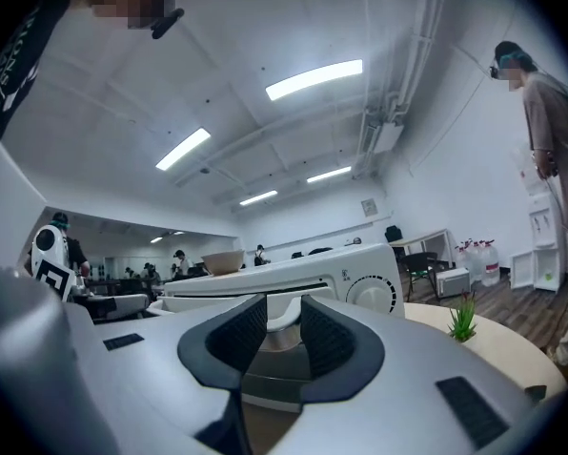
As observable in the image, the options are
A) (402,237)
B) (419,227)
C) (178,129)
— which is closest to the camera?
(178,129)

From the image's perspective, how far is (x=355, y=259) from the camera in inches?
5.60

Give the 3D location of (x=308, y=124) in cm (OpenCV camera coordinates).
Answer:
(45.6, -194.1, 234.7)

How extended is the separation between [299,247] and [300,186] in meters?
1.99

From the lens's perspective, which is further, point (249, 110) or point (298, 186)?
point (298, 186)

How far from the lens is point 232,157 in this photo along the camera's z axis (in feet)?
9.46

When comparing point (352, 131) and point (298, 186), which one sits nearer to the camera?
point (352, 131)

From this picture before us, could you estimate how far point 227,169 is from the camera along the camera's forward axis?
11.170 feet

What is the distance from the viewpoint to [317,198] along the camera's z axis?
4582mm

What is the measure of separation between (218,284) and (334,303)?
0.18 metres

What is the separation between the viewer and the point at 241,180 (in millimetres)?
3990

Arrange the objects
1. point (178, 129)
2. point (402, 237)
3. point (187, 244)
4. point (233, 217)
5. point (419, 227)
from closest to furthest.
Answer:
point (178, 129) < point (419, 227) < point (402, 237) < point (187, 244) < point (233, 217)

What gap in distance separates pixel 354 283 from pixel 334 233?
443.8 centimetres

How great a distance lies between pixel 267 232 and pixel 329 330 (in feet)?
16.16

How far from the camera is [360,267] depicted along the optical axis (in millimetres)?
139

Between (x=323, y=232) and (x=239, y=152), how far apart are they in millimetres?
3240

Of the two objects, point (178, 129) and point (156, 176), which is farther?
point (156, 176)

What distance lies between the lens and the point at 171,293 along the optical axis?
24.5cm

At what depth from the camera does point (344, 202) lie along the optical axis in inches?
170.29

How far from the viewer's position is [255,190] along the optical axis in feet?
14.55

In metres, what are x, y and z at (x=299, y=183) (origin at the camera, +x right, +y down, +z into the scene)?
(0.510, -1.427, 4.546)

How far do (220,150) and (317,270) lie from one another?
11.030 feet

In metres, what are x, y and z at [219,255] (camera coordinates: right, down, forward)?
(-0.147, 0.064, 0.313)
